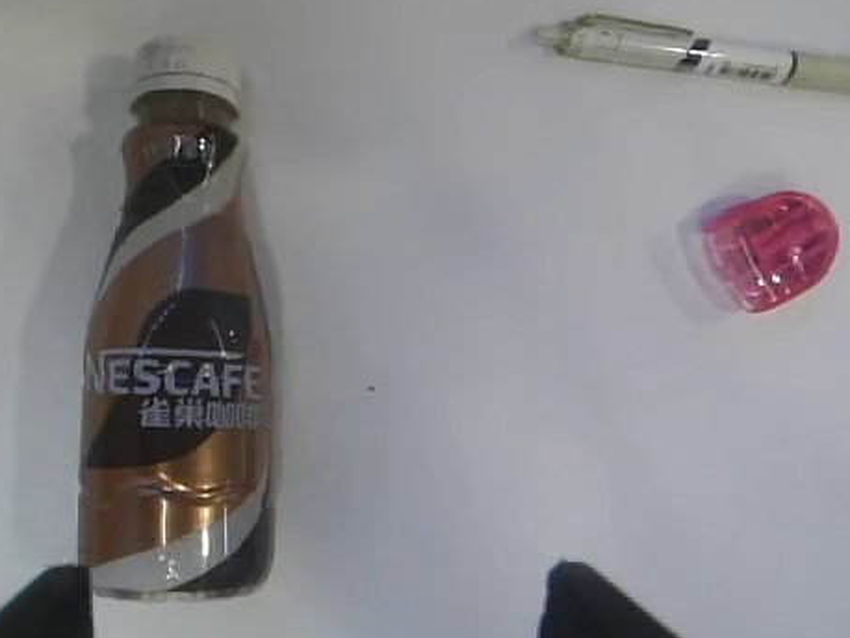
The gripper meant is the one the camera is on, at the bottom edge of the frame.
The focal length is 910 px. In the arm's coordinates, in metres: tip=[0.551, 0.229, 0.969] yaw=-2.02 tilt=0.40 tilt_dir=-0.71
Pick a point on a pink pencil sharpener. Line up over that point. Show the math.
Pink pencil sharpener: at (769, 247)
Spot straight below the gripper: (258, 507)
Error right in the image ≈ 0.181 m
Error up in the image ≈ 0.086 m
Image right, in the arm's axes = (cos(yaw), sin(yaw)) = (cos(-2.02), sin(-2.02)) = (-0.434, -0.901)
Image up, in the arm's axes = (-sin(yaw), cos(yaw)) = (0.901, -0.434)
Move = error right · image right + error up · image up = 0.181 · (-0.434, -0.901) + 0.086 · (0.901, -0.434) = (-0.001, -0.200) m
Goal = tip + move = (0.551, 0.229) + (-0.001, -0.200) = (0.550, 0.029) m
Length of the move = √((-0.001)² + (-0.200)²) = 0.200 m
Lined up to begin with (within 0.02 m)? 0.200 ≥ 0.02, so no
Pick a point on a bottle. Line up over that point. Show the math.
Bottle: at (179, 399)
Spot straight below the gripper: (258, 507)
Error right in the image ≈ -0.022 m
Error up in the image ≈ 0.030 m
Image right, in the arm's axes = (cos(yaw), sin(yaw)) = (cos(-2.02), sin(-2.02)) = (-0.434, -0.901)
Image up, in the arm's axes = (-sin(yaw), cos(yaw)) = (0.901, -0.434)
Move = error right · image right + error up · image up = -0.022 · (-0.434, -0.901) + 0.030 · (0.901, -0.434) = (0.037, 0.007) m
Goal = tip + move = (0.551, 0.229) + (0.037, 0.007) = (0.588, 0.236) m
Length of the move = √(0.037² + 0.007²) = 0.038 m
Lined up to begin with (within 0.02 m)? 0.038 ≥ 0.02, so no
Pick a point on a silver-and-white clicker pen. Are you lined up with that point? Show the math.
Silver-and-white clicker pen: at (594, 38)
Spot straight below the gripper: (258, 507)
Error right in the image ≈ 0.119 m
Error up in the image ≈ 0.158 m
Image right, in the arm's axes = (cos(yaw), sin(yaw)) = (cos(-2.02), sin(-2.02)) = (-0.434, -0.901)
Image up, in the arm's axes = (-sin(yaw), cos(yaw)) = (0.901, -0.434)
Move = error right · image right + error up · image up = 0.119 · (-0.434, -0.901) + 0.158 · (0.901, -0.434) = (0.091, -0.176) m
Goal = tip + move = (0.551, 0.229) + (0.091, -0.176) = (0.642, 0.053) m
Length of the move = √(0.091² + (-0.176)²) = 0.198 m
Lined up (within 0.02 m)? 0.198 ≥ 0.02, so no
